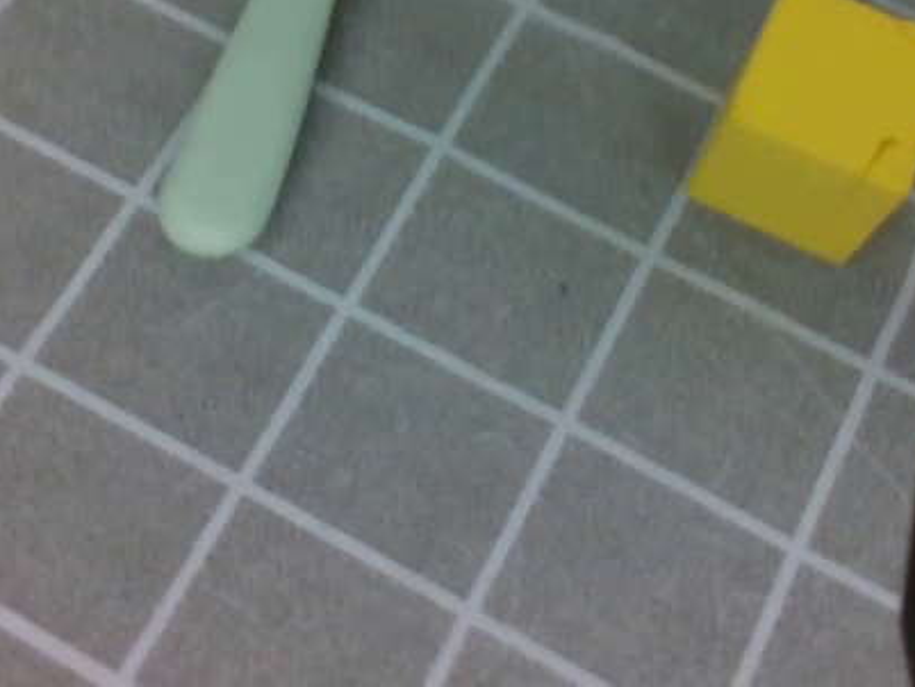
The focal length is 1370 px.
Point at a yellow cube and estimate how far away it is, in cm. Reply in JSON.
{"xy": [813, 158], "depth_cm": 25.1}
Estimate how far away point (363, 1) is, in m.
0.30
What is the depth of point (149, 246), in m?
0.27
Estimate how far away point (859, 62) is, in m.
0.26
